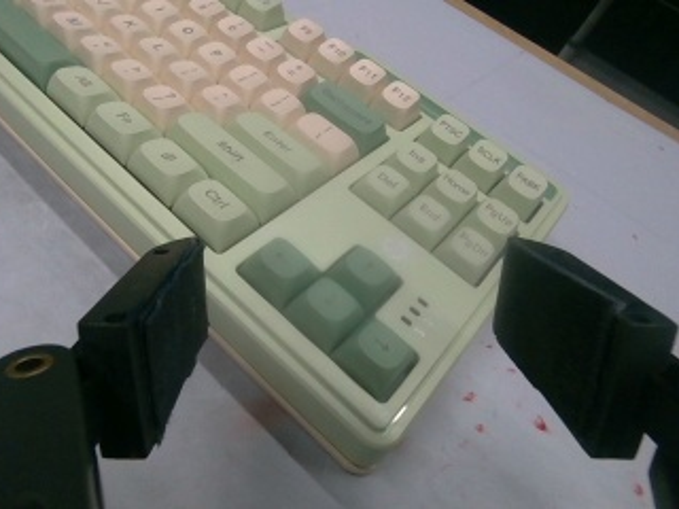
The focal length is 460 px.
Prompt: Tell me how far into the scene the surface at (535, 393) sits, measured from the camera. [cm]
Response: Around 17.4 centimetres.

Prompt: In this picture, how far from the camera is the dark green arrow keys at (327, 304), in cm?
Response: Approximately 13.2 centimetres.

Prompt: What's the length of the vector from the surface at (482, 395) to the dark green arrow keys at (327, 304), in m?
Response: My estimate is 0.073 metres.

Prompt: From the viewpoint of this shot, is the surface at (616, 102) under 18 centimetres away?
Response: no

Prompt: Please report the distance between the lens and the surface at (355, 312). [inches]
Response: Around 5.3 inches.

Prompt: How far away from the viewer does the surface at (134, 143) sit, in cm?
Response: Close to 15.1 centimetres.

